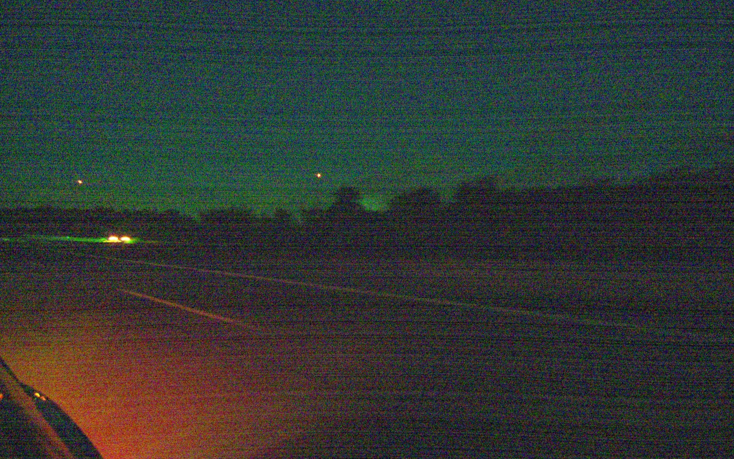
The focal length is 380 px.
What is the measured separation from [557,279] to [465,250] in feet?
83.2

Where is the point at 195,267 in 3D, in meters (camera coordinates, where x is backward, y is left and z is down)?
(-16.94, 7.38, 1.70)

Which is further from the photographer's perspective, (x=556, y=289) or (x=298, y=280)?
(x=298, y=280)

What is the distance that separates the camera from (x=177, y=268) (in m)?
16.4

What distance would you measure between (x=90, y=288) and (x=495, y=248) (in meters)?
29.1

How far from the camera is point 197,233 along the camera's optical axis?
7083 centimetres

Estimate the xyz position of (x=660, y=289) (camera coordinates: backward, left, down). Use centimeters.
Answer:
(-720, -565, 113)

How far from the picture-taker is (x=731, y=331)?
5342mm

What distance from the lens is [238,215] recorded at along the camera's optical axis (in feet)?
208

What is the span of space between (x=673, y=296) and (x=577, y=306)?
165 cm

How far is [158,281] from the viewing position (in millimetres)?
12044

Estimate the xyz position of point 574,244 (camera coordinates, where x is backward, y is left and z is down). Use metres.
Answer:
(-28.35, -15.85, 1.21)

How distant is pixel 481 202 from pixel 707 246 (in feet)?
166

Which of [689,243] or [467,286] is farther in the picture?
[689,243]

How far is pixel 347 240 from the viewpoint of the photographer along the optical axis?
43043 mm

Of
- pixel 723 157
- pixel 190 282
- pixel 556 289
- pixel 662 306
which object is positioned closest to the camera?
pixel 662 306

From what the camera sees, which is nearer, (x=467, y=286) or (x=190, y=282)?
(x=467, y=286)

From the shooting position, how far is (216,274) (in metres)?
14.0

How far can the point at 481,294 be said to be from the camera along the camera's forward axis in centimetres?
894

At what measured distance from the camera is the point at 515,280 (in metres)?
9.01

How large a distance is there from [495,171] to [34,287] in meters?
76.2

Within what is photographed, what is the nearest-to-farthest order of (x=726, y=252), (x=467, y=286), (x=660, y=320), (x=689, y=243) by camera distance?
(x=660, y=320), (x=467, y=286), (x=726, y=252), (x=689, y=243)

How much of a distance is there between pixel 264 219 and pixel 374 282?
210 feet
